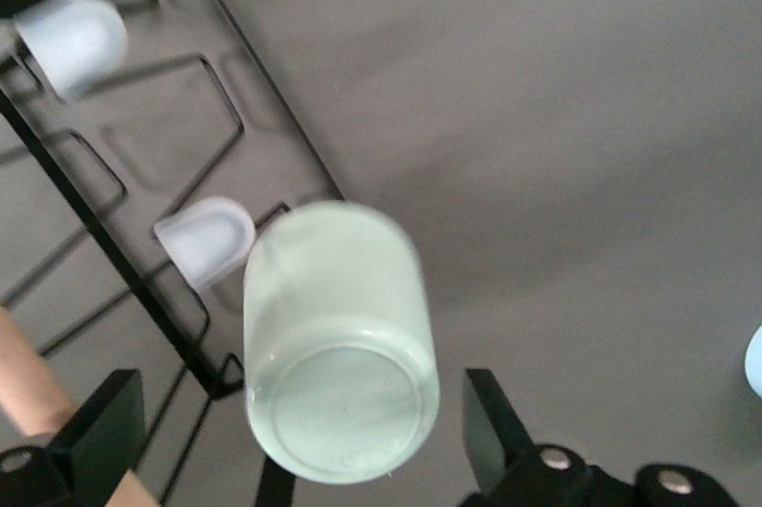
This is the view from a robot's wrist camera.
- Let's figure out how wide the pale grey-green cup is. If it isn't there, say "skip".
- 5.6 centimetres
